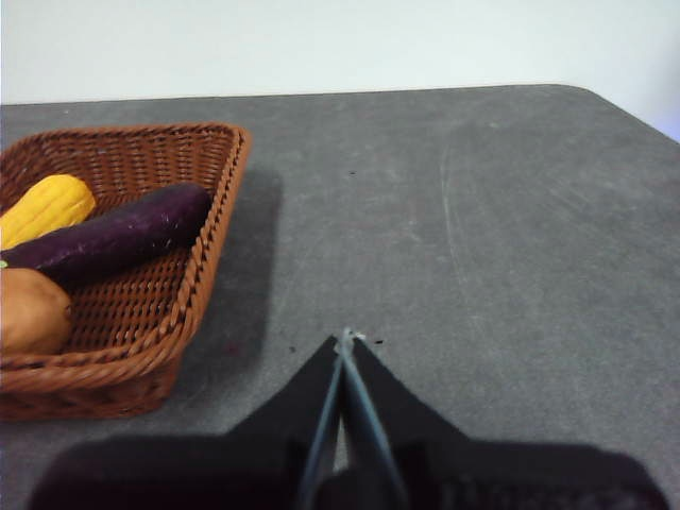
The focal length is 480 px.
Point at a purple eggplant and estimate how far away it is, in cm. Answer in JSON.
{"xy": [142, 228], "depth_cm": 31.8}
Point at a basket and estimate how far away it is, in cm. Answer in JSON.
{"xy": [138, 318], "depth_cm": 30.3}
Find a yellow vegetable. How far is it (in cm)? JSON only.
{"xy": [57, 202], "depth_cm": 34.2}
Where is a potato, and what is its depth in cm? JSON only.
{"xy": [36, 305], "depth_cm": 23.6}
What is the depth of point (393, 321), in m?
0.314
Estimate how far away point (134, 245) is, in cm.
31.5
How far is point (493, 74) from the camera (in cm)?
71.3
